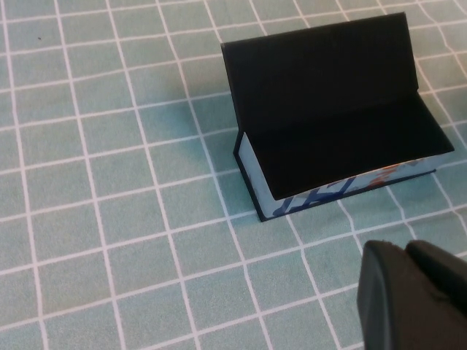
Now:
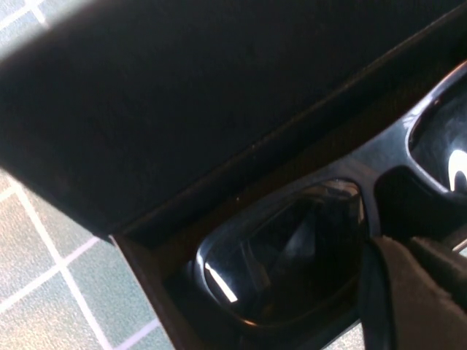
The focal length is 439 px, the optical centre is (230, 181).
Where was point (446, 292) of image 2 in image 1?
on the gripper
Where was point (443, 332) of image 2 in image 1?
on the gripper
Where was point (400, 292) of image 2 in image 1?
on the gripper
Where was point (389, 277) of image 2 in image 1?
on the gripper
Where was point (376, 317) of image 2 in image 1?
on the gripper
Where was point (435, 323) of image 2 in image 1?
on the gripper
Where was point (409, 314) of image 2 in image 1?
on the gripper
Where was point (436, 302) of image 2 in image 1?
on the gripper
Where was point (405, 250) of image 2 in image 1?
on the gripper
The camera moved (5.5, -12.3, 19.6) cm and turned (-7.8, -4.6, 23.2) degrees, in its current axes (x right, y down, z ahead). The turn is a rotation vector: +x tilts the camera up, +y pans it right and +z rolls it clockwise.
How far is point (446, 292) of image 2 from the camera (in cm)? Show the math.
In image 1: it moves with the camera, so can't triangulate
Depth ≈ 8.3 cm
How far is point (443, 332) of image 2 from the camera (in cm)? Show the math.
In image 1: it moves with the camera, so can't triangulate
Depth ≈ 6.6 cm
